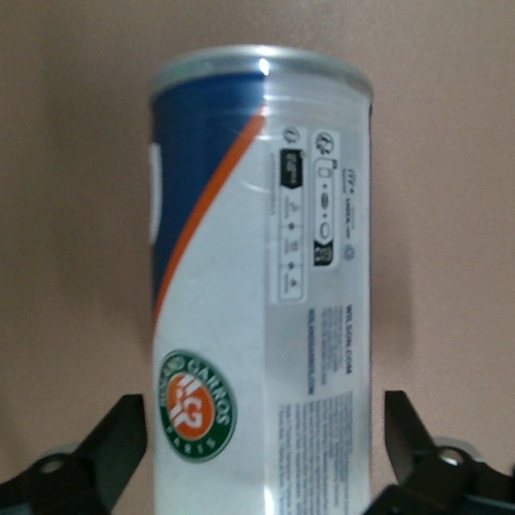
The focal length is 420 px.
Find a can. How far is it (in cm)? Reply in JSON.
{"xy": [261, 147], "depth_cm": 11.1}
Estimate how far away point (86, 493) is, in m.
0.094
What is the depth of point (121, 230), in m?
0.189
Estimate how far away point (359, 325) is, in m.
0.128
